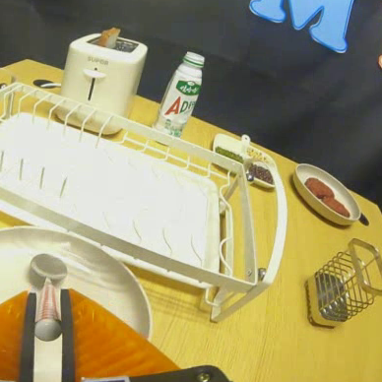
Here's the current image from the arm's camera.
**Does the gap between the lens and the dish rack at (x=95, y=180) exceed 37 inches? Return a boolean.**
False

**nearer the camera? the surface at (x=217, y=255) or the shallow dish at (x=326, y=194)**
The surface at (x=217, y=255)

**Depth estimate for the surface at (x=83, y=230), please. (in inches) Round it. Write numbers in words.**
Eleven inches

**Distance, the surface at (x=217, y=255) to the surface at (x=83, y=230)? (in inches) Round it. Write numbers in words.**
Seven inches

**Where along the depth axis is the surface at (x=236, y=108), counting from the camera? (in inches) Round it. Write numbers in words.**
Thirty-seven inches

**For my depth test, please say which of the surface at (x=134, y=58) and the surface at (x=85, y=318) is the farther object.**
The surface at (x=134, y=58)

